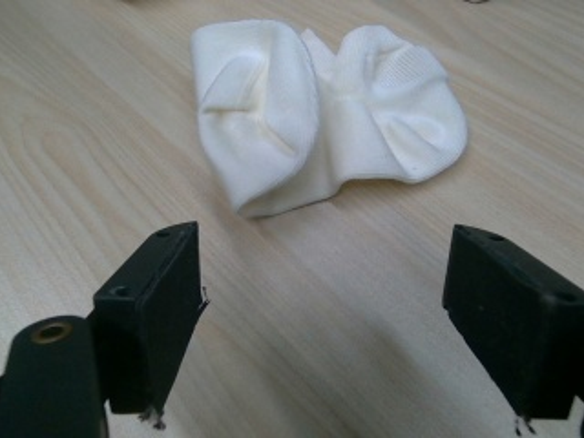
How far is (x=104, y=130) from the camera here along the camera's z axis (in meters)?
0.167

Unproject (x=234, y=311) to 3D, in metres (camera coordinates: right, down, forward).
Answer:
(-0.019, 0.030, 0.131)

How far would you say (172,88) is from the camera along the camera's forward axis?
0.585 feet

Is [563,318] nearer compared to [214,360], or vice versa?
[563,318]

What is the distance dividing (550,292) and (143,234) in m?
0.124

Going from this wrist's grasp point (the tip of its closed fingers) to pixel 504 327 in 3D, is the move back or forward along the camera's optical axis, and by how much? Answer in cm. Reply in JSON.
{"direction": "back", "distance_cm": 3.6}

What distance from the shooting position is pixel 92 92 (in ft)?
0.581

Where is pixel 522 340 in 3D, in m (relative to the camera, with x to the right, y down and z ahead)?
(0.041, 0.022, 0.071)

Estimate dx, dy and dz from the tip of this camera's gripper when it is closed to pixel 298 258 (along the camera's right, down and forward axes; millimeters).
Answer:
(-4, 7, 27)

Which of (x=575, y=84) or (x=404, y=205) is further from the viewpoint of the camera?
(x=575, y=84)

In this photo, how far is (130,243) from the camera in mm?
142

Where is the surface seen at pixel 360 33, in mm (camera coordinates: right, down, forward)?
(29, -79, 168)

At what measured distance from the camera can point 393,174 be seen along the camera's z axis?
0.144 meters

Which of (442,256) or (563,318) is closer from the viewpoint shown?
(563,318)

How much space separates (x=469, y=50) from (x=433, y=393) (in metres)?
0.157

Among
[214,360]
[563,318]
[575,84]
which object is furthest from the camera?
[575,84]

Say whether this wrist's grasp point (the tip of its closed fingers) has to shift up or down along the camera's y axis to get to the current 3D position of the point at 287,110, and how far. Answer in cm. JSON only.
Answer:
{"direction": "up", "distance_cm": 4.5}

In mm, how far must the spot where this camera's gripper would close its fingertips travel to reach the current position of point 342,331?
35

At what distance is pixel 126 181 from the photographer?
0.154 meters

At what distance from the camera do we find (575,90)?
0.178 m

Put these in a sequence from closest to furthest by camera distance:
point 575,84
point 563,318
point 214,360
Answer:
point 563,318 < point 214,360 < point 575,84

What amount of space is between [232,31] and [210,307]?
0.107m

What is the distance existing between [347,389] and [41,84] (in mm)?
185

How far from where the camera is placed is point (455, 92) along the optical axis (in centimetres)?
17.7

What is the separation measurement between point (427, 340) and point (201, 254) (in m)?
0.081

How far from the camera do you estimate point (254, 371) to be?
0.400 ft

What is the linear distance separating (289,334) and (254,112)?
81 mm
